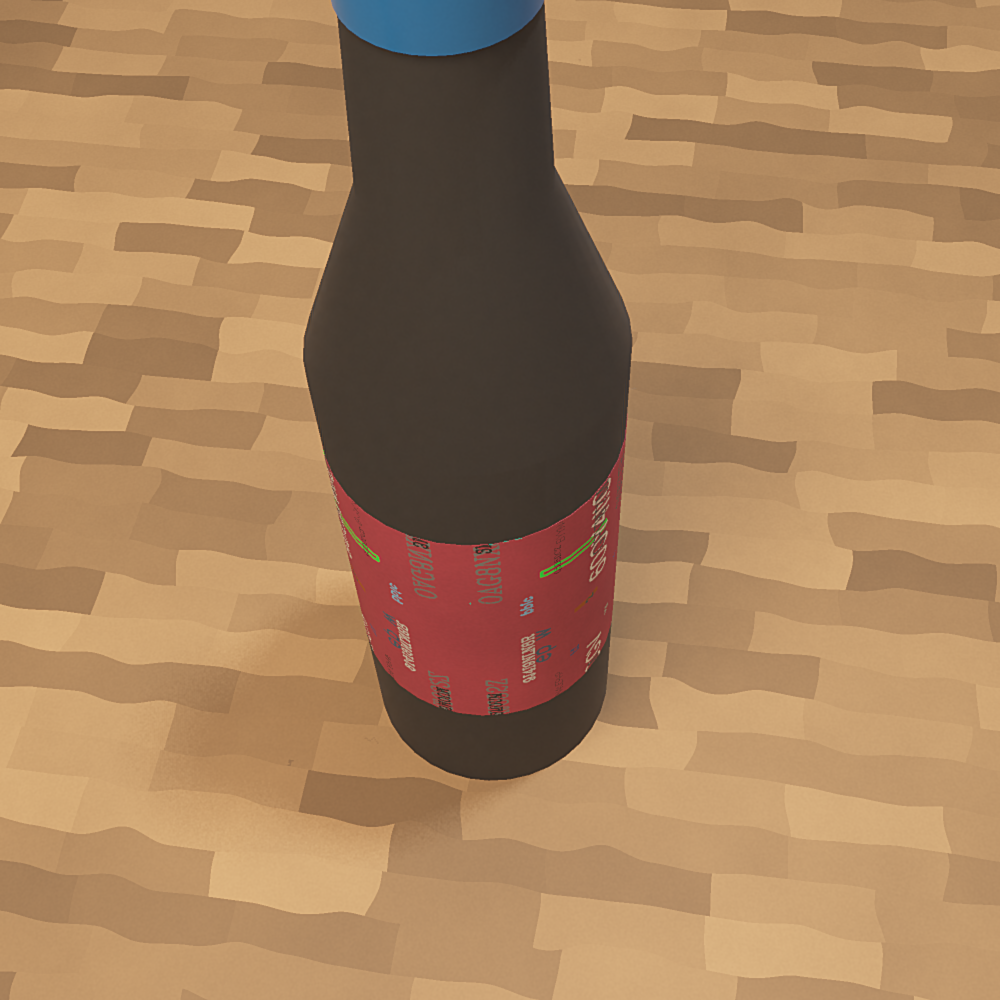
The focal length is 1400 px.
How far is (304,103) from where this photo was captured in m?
0.49

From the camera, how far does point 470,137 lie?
0.644ft

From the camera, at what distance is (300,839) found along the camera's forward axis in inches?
13.71

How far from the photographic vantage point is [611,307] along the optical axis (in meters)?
0.24

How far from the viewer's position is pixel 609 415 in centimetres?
24.8

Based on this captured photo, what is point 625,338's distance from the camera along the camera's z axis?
0.820 ft

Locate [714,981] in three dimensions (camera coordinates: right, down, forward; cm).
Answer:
(5.0, 11.2, 32.6)

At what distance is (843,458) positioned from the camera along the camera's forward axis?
0.41m

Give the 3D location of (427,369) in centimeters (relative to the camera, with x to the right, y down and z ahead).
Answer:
(-1.2, -2.1, 22.7)

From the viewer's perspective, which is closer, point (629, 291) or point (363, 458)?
point (363, 458)

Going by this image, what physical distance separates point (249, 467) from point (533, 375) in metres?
0.20

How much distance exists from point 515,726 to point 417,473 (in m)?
0.11

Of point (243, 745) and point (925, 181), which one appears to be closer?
point (243, 745)

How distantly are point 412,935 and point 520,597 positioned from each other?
10.5cm

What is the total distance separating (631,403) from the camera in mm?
418

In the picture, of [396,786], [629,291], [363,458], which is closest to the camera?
[363,458]

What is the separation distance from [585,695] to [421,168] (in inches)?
6.69

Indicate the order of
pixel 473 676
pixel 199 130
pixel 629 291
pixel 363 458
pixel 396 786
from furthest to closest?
pixel 199 130, pixel 629 291, pixel 396 786, pixel 473 676, pixel 363 458

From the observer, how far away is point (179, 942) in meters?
0.34

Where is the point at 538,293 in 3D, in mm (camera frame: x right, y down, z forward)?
(6, -33, 223)

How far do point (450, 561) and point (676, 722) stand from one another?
0.398 ft

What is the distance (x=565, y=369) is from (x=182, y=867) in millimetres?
181
